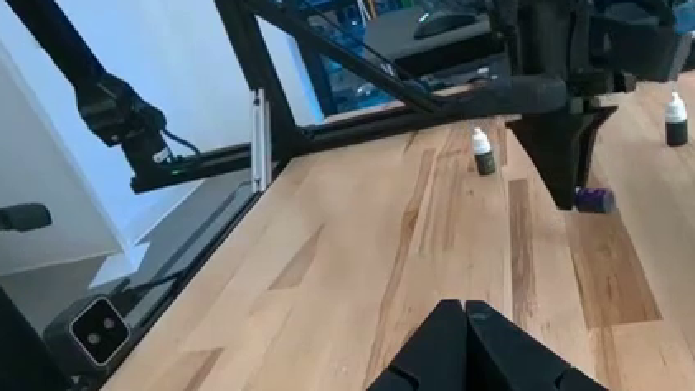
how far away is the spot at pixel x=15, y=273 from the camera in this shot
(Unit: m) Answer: Close to 2.94 m.
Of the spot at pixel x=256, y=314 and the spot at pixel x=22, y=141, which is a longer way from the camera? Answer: The spot at pixel x=22, y=141 is the more distant one.
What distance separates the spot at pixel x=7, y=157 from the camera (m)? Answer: 2.62 m, roughly.
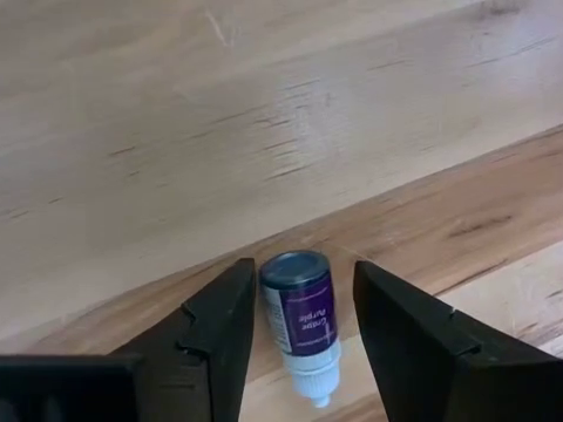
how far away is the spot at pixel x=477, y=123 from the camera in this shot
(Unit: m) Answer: Close to 0.12 m.
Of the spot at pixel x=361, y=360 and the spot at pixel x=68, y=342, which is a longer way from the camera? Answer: The spot at pixel x=361, y=360 is the more distant one.
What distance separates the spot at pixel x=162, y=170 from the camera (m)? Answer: 0.09 m, roughly.
